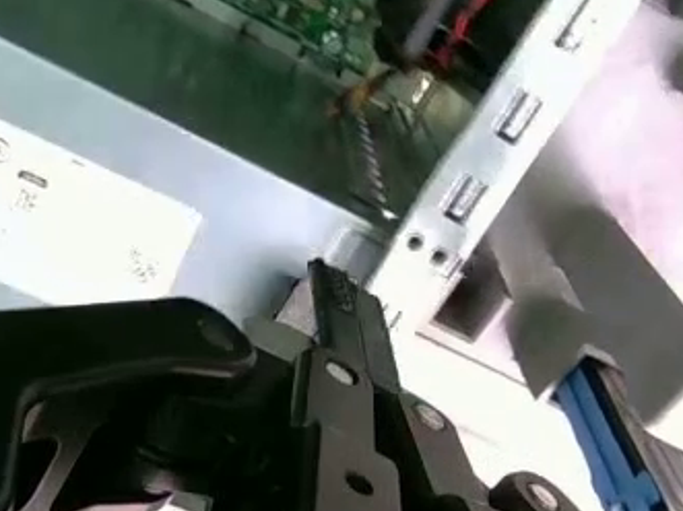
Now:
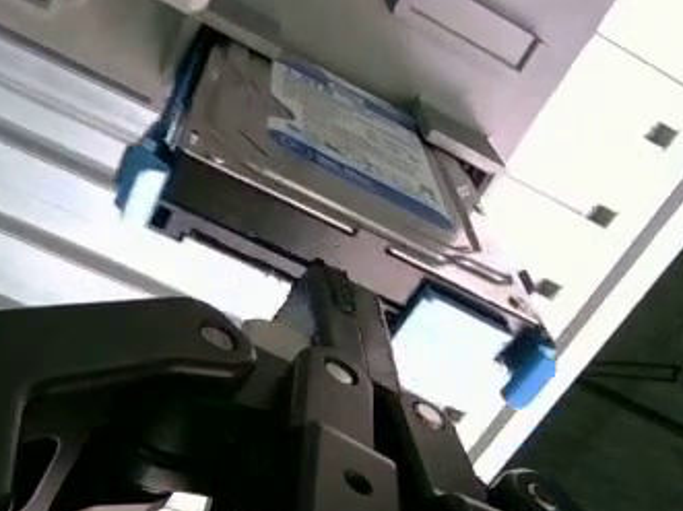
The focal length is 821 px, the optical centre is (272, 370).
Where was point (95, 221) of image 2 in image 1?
hidden
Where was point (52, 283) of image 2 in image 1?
hidden
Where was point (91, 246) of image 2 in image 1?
hidden
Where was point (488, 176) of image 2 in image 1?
out of view
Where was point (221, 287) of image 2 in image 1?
hidden
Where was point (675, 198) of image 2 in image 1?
out of view
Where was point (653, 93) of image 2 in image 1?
out of view
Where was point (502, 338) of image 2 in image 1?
out of view
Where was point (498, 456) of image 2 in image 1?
out of view
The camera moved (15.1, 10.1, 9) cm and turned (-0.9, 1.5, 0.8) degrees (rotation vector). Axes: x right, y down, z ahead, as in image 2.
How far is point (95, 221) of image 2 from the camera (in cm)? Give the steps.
Same point in image 1: hidden, so can't triangulate
Depth by eye ≈ 35.6 cm
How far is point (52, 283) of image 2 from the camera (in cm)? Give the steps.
Same point in image 1: hidden, so can't triangulate
Depth by eye ≈ 37.3 cm
